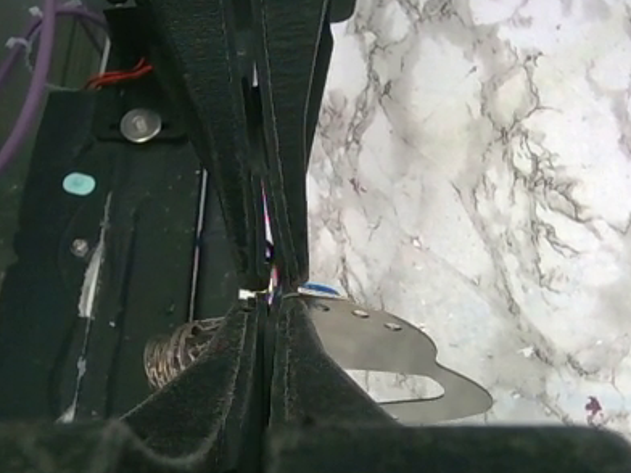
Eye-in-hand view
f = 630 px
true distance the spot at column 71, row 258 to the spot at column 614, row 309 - 35 cm
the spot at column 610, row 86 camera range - 47 cm
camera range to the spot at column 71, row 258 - 41 cm
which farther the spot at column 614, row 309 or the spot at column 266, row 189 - The spot at column 614, row 309
